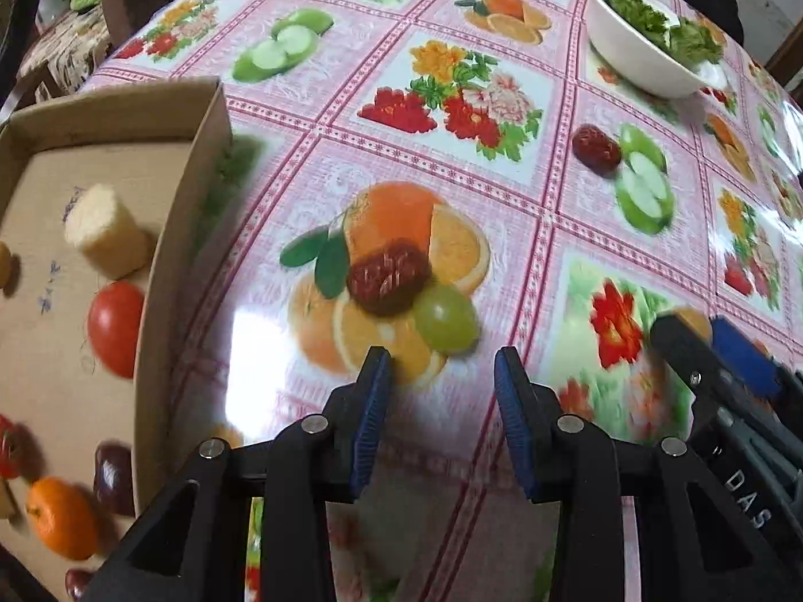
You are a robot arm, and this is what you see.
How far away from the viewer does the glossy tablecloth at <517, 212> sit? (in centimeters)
Approximately 16.4 centimeters
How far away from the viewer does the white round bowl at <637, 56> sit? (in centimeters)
Approximately 19.8 centimeters
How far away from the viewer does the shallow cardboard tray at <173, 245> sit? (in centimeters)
Approximately 9.9 centimeters
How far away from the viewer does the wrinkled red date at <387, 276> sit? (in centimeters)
Approximately 12.3 centimeters
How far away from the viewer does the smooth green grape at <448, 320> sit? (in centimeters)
Approximately 12.2 centimeters
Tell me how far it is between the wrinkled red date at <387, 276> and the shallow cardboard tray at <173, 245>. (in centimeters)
Approximately 8.0 centimeters
